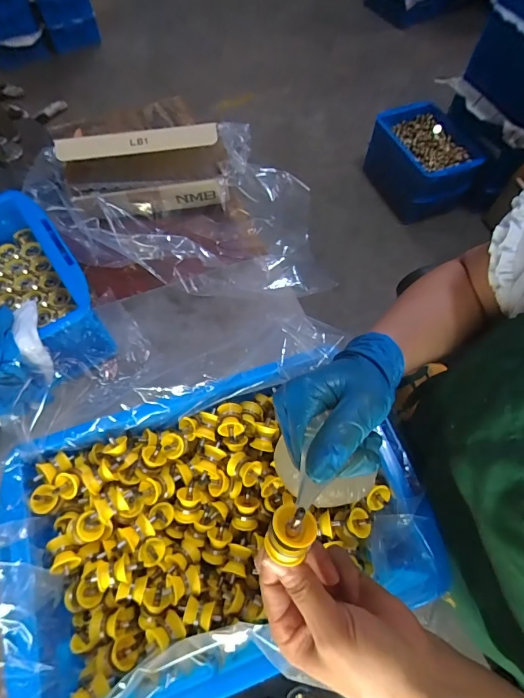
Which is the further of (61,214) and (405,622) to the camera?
(61,214)

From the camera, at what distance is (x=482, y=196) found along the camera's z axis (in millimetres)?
1281

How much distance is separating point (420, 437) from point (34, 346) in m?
0.398

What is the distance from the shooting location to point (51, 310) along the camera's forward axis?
19.16 inches

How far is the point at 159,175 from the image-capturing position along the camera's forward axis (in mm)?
611

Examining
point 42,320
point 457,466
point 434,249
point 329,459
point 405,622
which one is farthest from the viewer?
point 434,249

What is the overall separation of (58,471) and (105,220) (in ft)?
1.277

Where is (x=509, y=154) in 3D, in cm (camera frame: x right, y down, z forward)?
(73.0, -57.3, 115.6)

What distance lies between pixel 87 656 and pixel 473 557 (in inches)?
13.47

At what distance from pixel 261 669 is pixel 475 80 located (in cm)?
153.7

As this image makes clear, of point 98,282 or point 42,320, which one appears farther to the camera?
point 98,282

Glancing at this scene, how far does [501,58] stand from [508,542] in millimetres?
1428

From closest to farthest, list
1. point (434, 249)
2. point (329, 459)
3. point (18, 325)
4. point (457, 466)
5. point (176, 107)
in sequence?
point (329, 459) → point (457, 466) → point (18, 325) → point (176, 107) → point (434, 249)

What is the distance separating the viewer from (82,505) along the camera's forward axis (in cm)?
36.8

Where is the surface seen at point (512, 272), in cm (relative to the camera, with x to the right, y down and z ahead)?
(19.7, -6.0, 30.9)

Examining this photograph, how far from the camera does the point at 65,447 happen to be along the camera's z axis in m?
0.371

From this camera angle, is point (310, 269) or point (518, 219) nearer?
point (518, 219)

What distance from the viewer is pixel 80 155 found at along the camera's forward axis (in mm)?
549

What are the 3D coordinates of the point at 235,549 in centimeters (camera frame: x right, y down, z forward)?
(-2.5, 18.4, 36.0)

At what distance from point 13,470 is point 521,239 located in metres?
0.470

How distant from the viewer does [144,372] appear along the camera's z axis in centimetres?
48.1

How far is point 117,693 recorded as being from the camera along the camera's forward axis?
0.269 metres

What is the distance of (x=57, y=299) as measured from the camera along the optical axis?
48.9 centimetres
